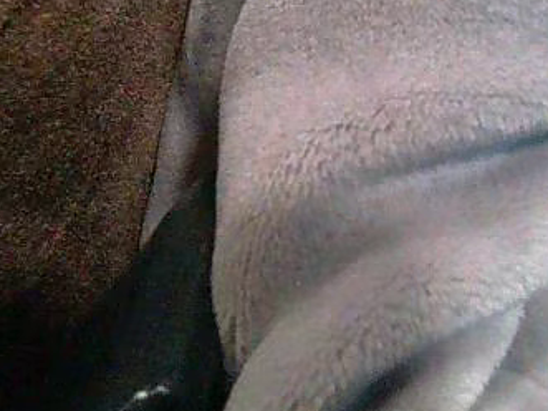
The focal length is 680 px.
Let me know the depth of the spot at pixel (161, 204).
11 centimeters or so.

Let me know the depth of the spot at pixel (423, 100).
6 centimeters or so.

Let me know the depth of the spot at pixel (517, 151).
6 centimeters or so.

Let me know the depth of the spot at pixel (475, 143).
6 centimeters or so.

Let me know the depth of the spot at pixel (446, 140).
6 centimeters or so.

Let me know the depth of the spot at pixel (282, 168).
7 centimeters or so.

